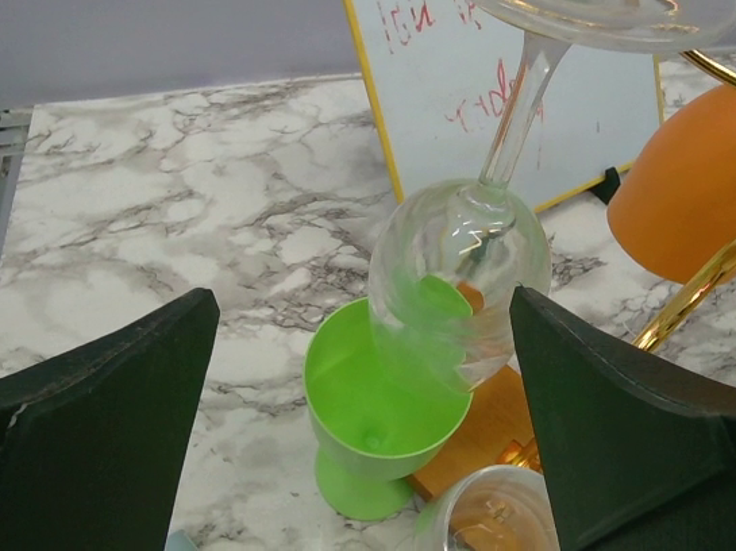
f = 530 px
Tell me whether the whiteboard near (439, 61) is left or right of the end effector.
right

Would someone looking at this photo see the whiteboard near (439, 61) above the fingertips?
yes

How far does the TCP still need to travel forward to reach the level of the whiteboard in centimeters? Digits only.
31.5

